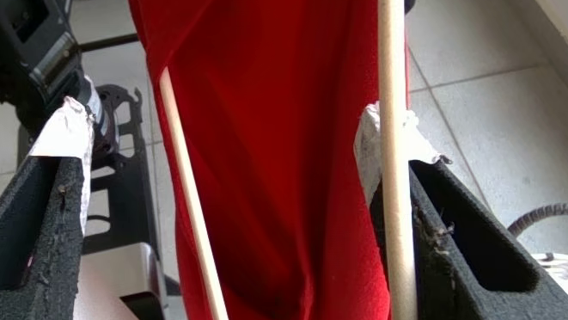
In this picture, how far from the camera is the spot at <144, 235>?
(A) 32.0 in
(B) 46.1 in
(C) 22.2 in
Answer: (C) 22.2 in
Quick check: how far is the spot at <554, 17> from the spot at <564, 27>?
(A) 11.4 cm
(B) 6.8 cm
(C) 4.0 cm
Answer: (C) 4.0 cm
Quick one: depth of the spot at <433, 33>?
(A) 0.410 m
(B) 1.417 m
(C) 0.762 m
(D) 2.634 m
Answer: (B) 1.417 m
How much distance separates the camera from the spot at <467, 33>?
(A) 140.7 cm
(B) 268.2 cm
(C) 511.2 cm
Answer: (A) 140.7 cm
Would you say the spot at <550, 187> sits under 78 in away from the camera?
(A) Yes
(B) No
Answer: (A) Yes
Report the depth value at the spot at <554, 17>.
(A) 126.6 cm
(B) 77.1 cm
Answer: (A) 126.6 cm
